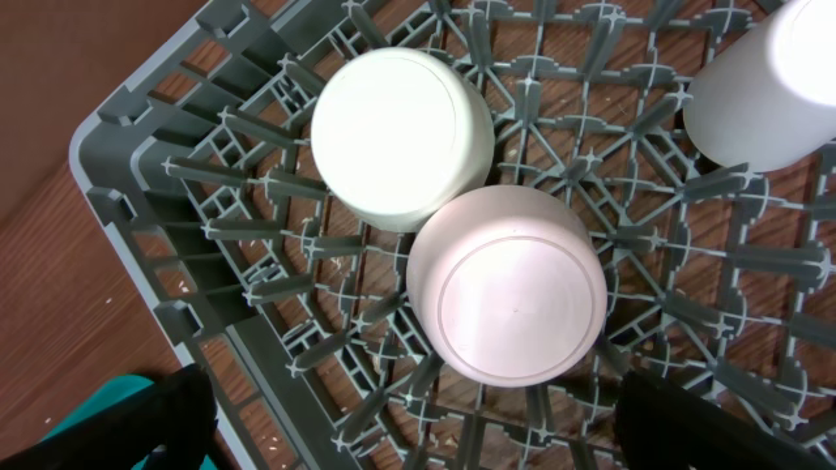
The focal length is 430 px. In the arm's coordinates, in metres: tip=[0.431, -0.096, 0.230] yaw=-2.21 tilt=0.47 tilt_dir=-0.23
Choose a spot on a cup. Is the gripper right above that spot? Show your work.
Cup: at (506, 286)
Where the gripper would land: (465, 300)
Offset right in the image ≈ 0.021 m
Offset up in the image ≈ 0.008 m
Image right, in the arm's axes = (cos(yaw), sin(yaw)) = (cos(-2.21), sin(-2.21)) = (-0.597, -0.803)
Image up, in the arm's axes = (-sin(yaw), cos(yaw)) = (0.803, -0.597)
Move = offset right × image right + offset up × image up = 0.021 × (-0.597, -0.803) + 0.008 × (0.803, -0.597) = (-0.006, -0.022) m
Goal = tip + move = (0.431, -0.096) + (-0.006, -0.022) = (0.425, -0.118) m
Length of the move = √((-0.006)² + (-0.022)²) = 0.023 m
Lined up (within 0.02 m)? 0.023 ≥ 0.02, so no
